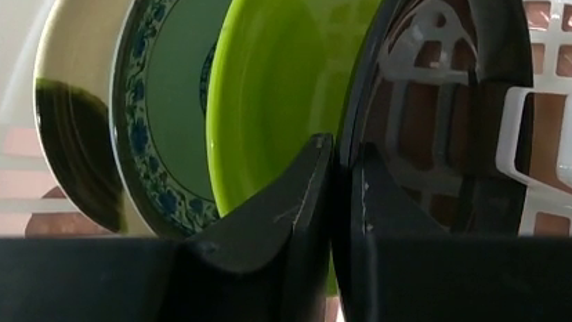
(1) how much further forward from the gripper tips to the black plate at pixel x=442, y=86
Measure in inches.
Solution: 1.5in forward.
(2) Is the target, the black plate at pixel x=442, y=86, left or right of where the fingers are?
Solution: Right, I think.
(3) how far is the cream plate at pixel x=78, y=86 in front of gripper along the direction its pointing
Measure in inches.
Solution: Estimated 2.2in.
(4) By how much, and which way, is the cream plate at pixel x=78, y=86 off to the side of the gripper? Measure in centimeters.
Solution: About 11.0cm to the left.
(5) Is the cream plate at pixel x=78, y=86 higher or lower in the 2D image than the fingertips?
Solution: In the 2D image, the cream plate at pixel x=78, y=86 appears higher than the fingertips.
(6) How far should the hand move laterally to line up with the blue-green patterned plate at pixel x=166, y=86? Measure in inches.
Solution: About 2.7in to the left, I think.
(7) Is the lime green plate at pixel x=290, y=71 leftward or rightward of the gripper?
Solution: Left, I think.
